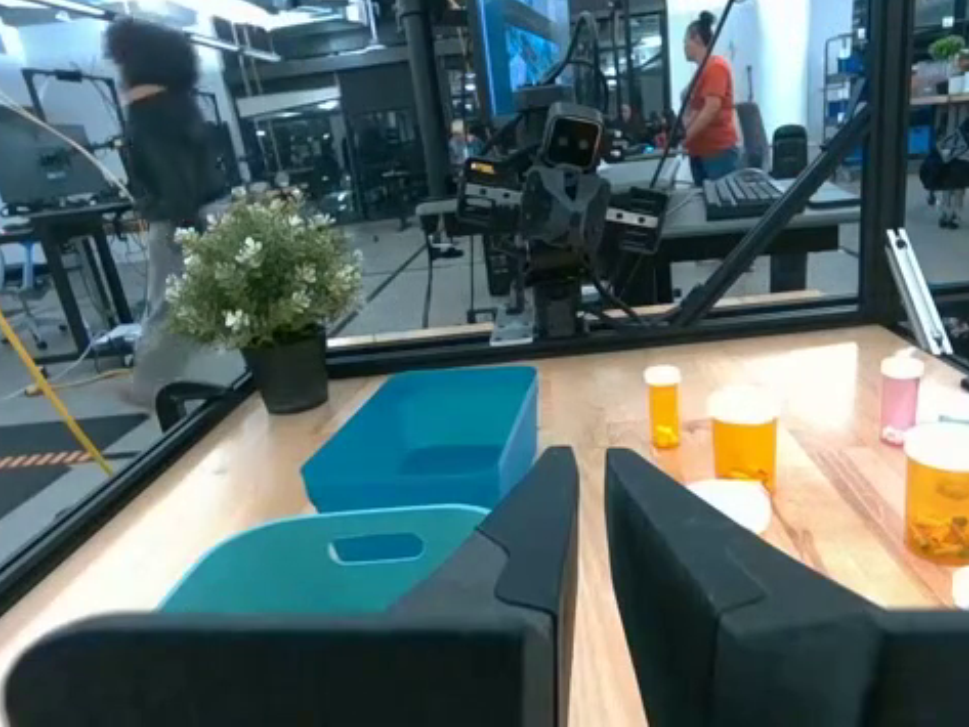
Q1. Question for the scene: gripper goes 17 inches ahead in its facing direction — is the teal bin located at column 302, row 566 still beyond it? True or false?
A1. false

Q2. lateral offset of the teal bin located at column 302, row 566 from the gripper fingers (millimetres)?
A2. left 124

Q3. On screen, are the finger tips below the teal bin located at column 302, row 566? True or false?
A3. false

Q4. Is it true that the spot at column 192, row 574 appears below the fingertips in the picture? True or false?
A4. true

